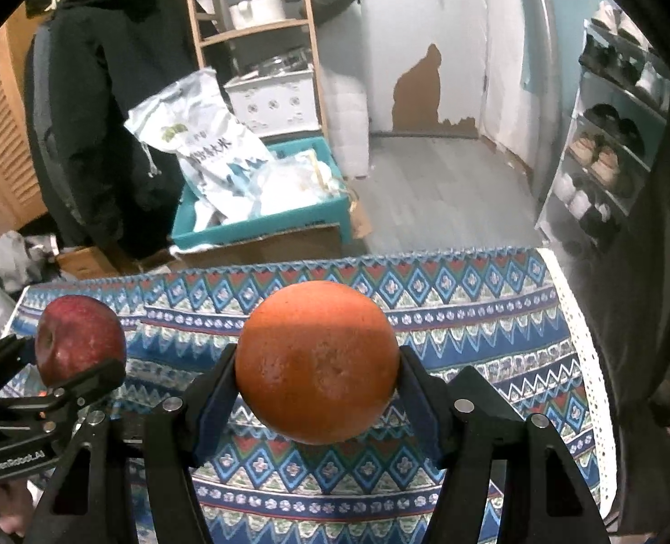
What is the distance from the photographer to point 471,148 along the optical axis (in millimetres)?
1364

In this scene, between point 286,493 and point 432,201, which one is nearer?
point 286,493

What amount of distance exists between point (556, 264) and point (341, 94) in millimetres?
893

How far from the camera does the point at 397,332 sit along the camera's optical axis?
1.023 ft

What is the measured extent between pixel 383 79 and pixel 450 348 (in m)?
1.45

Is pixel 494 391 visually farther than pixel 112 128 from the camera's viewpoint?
No

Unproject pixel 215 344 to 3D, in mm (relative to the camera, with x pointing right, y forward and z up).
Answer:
(-144, 308, -88)

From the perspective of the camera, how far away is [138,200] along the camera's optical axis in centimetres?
58.1

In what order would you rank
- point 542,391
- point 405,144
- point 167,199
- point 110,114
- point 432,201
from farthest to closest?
point 405,144, point 432,201, point 167,199, point 110,114, point 542,391

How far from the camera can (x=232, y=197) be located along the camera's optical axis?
530mm

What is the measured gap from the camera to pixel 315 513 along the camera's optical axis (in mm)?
186

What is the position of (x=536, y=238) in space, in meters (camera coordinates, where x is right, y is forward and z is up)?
(0.802, 0.897, 0.136)

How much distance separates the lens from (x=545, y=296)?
295 mm

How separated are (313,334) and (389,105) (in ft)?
5.22

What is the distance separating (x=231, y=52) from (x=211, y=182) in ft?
1.96

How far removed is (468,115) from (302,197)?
1463 millimetres

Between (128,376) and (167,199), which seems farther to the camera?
(167,199)

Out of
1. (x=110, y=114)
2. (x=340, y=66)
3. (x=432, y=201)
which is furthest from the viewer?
(x=432, y=201)

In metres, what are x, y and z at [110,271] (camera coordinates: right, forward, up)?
(-0.808, 0.777, 0.007)

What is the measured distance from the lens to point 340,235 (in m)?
0.56

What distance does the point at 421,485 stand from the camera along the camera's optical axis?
0.20 metres

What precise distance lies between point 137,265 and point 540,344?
1.18 m

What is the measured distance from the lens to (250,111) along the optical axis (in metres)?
0.59
